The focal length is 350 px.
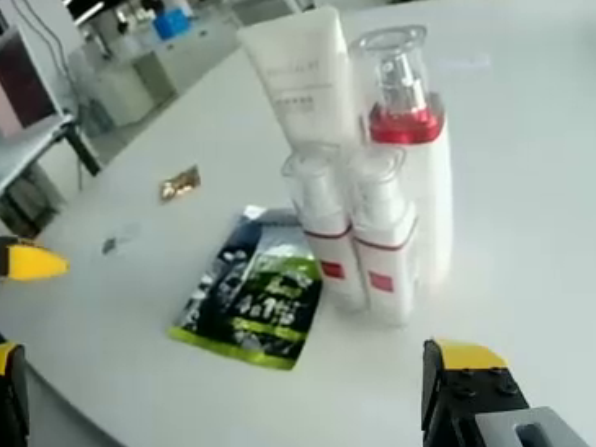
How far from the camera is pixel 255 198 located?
1.264ft

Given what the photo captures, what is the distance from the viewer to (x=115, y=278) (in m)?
0.353

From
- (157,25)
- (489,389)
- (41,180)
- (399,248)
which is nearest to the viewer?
(489,389)

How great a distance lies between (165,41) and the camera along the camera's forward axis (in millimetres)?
2625

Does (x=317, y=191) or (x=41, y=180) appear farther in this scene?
(x=41, y=180)

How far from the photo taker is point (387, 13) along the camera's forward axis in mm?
853

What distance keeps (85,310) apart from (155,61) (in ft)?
11.188

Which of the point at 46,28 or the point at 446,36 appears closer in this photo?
the point at 446,36

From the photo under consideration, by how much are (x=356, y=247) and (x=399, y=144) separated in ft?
0.199

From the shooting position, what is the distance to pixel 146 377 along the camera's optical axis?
242mm

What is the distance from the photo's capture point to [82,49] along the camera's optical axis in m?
3.033

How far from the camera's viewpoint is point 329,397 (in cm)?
19.9

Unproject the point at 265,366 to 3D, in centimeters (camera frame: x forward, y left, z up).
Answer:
(22.6, 1.9, -10.0)

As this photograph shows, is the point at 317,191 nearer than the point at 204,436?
Yes

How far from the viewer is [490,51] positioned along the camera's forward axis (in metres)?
0.478

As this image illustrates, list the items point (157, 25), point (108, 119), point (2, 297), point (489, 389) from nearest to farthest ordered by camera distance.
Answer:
point (489, 389) → point (2, 297) → point (157, 25) → point (108, 119)

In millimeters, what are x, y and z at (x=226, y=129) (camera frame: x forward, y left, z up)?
(567, 120, 161)

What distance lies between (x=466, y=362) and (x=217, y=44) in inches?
115.35

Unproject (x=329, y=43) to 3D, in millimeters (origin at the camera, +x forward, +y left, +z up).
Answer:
(148, -18, 84)

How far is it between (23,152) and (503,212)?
2.551 feet

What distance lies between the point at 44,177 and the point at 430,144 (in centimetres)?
225.5

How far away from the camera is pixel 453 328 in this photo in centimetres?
20.5

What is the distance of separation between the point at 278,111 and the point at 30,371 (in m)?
0.370
